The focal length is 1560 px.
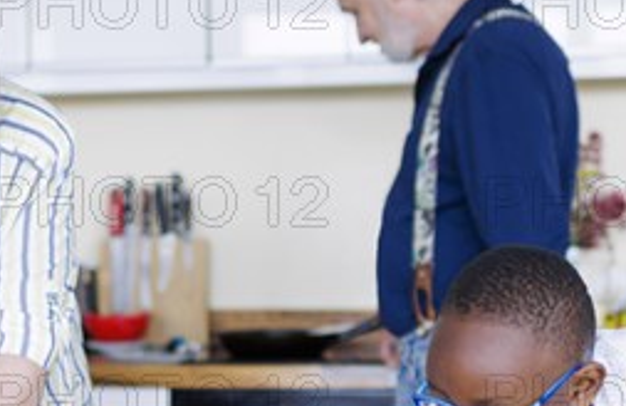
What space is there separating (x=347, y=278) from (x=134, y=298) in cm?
48

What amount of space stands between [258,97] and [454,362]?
7.15 ft

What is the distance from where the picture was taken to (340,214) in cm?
352

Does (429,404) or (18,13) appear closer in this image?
(429,404)

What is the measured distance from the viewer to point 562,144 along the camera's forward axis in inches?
91.6

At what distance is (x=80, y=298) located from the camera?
11.3 ft

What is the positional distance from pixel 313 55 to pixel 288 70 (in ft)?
0.20

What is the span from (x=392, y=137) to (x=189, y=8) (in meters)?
0.55

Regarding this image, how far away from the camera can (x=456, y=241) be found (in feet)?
7.53

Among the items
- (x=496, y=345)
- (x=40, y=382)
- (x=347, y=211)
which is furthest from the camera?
(x=347, y=211)

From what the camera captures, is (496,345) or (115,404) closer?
(496,345)

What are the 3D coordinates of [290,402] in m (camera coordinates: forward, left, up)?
(2.94, 0.04, -0.38)

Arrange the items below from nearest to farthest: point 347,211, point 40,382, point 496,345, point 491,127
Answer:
point 496,345 → point 40,382 → point 491,127 → point 347,211

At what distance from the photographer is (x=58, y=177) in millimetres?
1811

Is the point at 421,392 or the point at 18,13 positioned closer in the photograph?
the point at 421,392

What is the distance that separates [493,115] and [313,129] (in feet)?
4.43

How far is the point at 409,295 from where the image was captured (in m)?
2.39

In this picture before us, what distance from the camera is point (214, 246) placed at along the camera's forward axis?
355cm

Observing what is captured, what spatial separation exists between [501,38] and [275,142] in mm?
1342

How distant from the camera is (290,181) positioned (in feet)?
11.6

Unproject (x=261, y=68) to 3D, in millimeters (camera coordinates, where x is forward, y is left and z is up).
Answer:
(3272, 109, 282)

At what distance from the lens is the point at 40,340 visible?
1.69 metres

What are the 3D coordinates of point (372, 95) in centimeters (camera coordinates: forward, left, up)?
(351, -13, 24)
